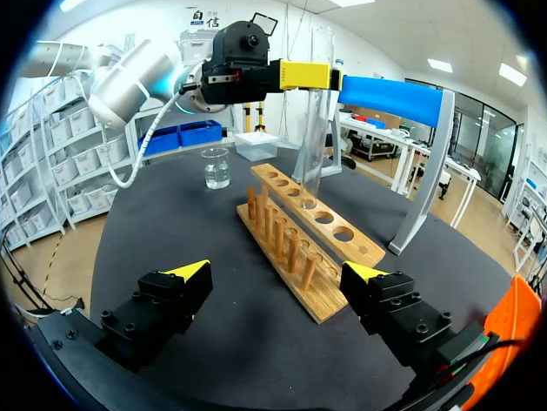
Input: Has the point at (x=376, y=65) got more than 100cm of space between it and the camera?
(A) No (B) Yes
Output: (B) Yes
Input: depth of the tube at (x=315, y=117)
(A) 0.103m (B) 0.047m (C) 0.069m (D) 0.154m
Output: (D) 0.154m
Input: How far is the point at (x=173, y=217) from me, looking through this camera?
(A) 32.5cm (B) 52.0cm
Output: (A) 32.5cm
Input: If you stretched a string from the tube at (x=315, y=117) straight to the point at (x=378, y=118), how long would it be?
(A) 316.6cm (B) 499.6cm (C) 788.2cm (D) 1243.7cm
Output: (A) 316.6cm
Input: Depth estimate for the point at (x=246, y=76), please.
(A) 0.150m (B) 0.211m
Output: (A) 0.150m
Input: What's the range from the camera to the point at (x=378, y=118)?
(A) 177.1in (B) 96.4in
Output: (B) 96.4in
